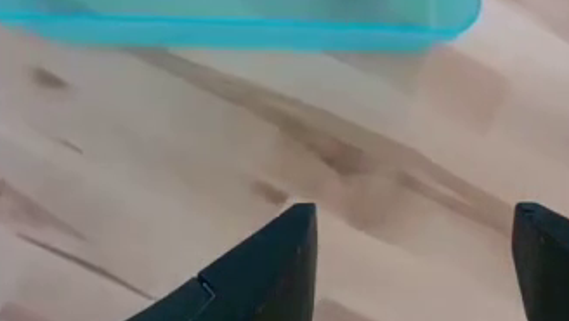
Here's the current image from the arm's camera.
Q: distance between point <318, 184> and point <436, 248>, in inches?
Roughly 3.3 in.
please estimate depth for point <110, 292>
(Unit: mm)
Roughly 339 mm.
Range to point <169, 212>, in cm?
Roughly 34.3 cm.
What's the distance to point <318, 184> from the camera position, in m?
Roughly 0.346 m.
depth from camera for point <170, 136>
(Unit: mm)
Roughly 348 mm.
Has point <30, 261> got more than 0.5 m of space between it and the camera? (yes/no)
No.
